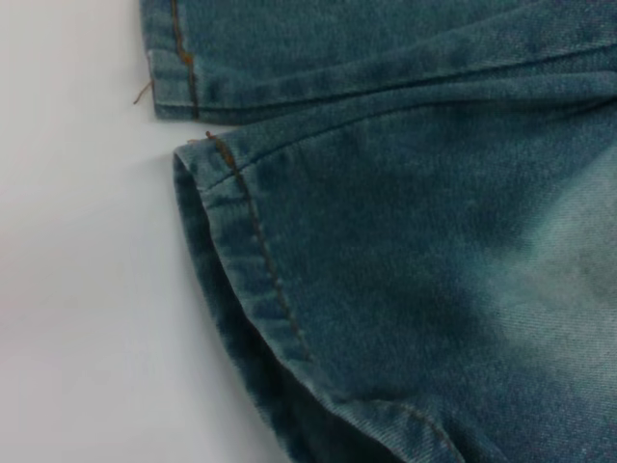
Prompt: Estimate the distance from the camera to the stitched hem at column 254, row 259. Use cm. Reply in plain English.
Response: The range from the camera to the stitched hem at column 254, row 259 is 22 cm.

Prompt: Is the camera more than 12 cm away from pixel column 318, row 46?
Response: yes

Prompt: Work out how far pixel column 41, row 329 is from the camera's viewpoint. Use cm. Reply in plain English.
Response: The z-distance from the camera to pixel column 41, row 329 is 22 cm.

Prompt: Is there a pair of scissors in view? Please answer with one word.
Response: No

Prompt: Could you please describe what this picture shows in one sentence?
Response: The picture shows a close-up of blue denim clothing with brown-orange stitching along its hems, lying on a plain pale surface.

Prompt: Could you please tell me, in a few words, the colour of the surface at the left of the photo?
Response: White or light grey

